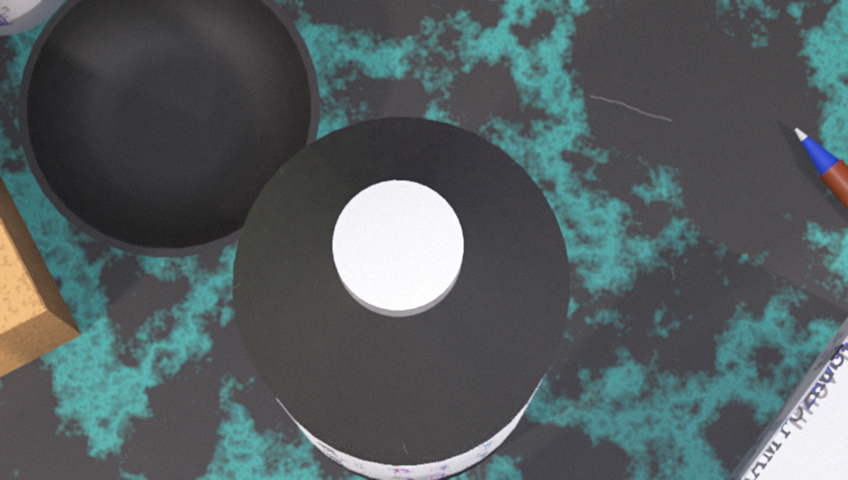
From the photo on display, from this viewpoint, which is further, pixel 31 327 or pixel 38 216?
pixel 38 216

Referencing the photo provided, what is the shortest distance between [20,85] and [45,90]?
14 millimetres

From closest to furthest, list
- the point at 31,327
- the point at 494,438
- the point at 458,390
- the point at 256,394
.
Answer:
the point at 458,390 < the point at 494,438 < the point at 31,327 < the point at 256,394

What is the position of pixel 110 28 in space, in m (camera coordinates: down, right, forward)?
(-0.074, -0.109, 0.923)

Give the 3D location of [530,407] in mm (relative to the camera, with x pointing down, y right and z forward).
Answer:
(58, 37, 916)

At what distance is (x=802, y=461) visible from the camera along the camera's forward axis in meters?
0.86

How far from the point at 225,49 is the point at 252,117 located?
26 millimetres

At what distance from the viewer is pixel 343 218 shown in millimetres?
611

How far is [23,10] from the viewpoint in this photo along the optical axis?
0.91 m

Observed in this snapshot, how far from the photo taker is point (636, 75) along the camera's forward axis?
931 mm

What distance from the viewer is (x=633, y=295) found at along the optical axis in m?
0.92

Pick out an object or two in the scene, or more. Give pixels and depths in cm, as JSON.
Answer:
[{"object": "bottle", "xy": [402, 295], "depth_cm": 60.8}]

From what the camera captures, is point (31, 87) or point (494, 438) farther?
point (31, 87)

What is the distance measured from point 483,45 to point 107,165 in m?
0.14

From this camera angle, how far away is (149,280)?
36.30 inches

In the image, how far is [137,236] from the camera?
2.977ft

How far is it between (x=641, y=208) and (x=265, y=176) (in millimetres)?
132

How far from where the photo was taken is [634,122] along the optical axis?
929 mm
